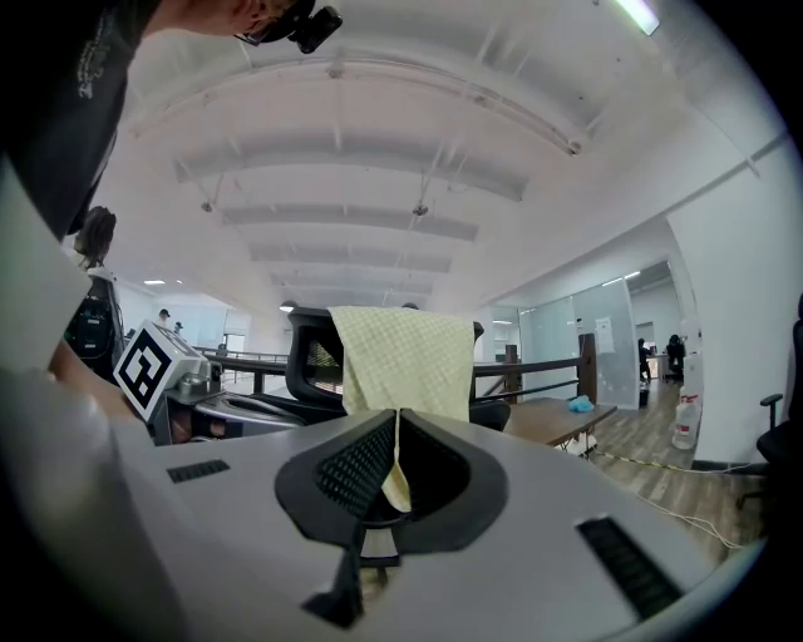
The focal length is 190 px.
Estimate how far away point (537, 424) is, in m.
0.798
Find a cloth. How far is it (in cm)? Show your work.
Position in the image: (405, 357)
Edges: (344, 358), (472, 367)
Size in pixels = sqrt((472 - 344)**2 + (367 - 358)**2) = 128 px
True size ~ 12.6 cm
Distance from the camera = focal length * true size / size in pixels = 190 * 12.6 / 128 = 18.7 cm
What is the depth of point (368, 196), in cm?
284.0
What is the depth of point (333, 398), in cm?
27.0
